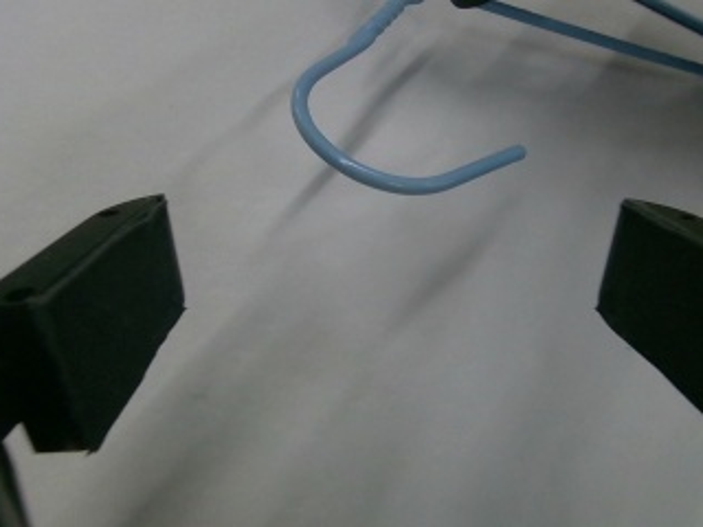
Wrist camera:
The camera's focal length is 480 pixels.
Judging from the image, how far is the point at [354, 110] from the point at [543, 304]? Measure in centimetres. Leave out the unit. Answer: 9.2
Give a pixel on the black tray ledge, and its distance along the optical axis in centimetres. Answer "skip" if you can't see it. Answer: skip
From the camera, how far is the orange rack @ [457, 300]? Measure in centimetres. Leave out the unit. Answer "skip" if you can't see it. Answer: skip
